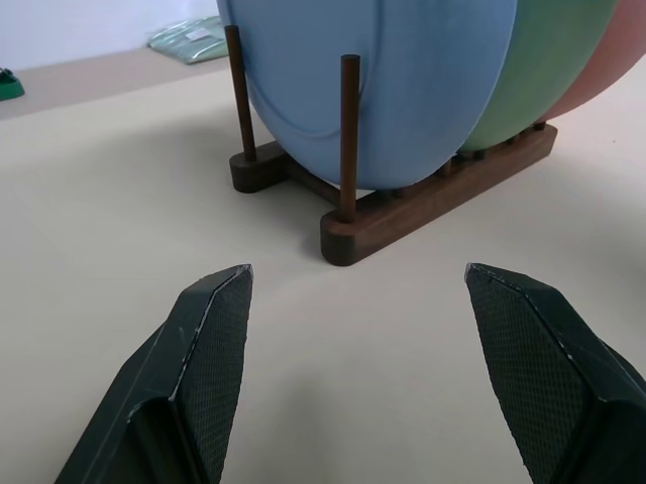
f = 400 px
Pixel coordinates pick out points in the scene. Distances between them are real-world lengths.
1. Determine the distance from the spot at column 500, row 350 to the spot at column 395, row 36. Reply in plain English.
The spot at column 395, row 36 lies at a distance from the spot at column 500, row 350 of about 11.0 centimetres.
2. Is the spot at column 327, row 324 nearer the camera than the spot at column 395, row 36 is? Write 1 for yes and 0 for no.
0
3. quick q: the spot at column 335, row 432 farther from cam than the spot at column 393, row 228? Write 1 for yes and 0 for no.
0
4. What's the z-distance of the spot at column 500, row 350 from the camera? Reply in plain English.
The z-distance from the camera to the spot at column 500, row 350 is 8.6 centimetres.
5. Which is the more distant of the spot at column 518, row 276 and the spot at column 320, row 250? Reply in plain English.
Between the spot at column 320, row 250 and the spot at column 518, row 276, the one that lies farther from the camera is the spot at column 320, row 250.
